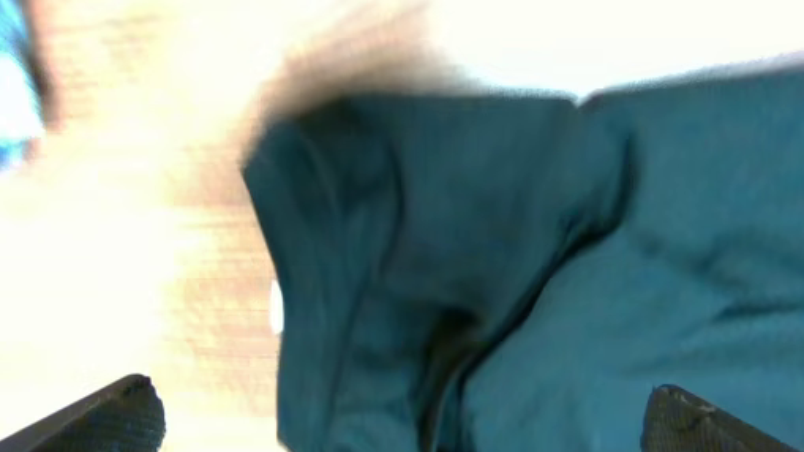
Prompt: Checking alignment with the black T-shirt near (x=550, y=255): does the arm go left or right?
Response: Right

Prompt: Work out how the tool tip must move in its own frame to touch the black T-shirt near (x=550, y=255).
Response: Right 7.7 centimetres, then down 6.0 centimetres, then forward 16.1 centimetres

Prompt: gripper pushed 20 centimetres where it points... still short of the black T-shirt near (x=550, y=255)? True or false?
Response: False

